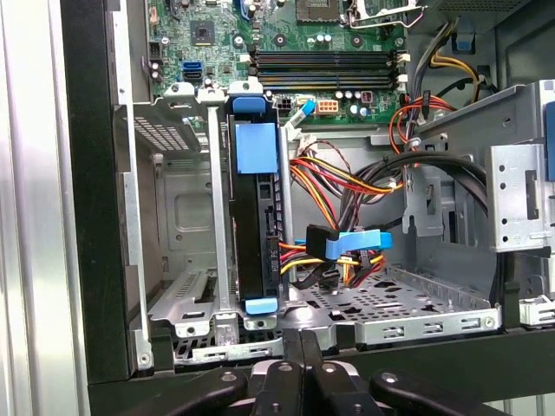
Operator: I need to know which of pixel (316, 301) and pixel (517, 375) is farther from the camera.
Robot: pixel (316, 301)
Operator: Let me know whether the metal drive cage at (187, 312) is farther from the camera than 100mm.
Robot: yep
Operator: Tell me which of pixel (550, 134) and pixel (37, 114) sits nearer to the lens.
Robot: pixel (550, 134)
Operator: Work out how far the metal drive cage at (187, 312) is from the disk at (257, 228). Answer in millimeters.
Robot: 62mm
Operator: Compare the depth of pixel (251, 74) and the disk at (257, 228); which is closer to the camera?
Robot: the disk at (257, 228)
